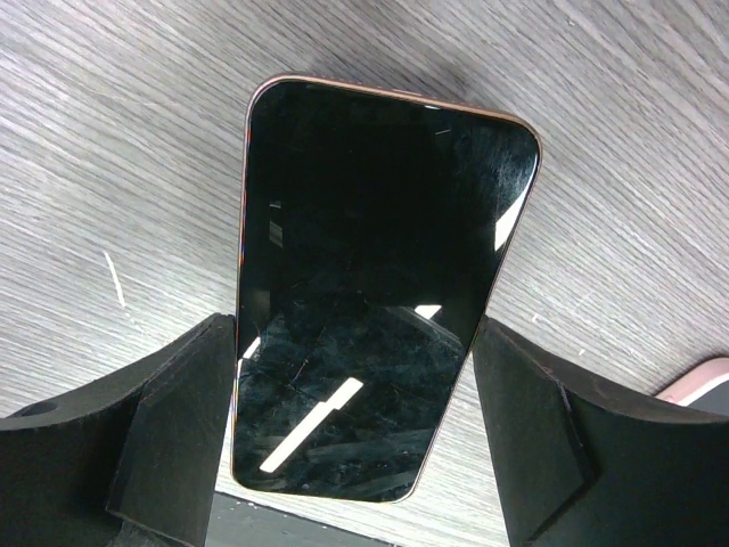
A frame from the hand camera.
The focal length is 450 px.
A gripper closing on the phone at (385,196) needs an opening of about 0.073 m.
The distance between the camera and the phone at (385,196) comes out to 0.117 m.
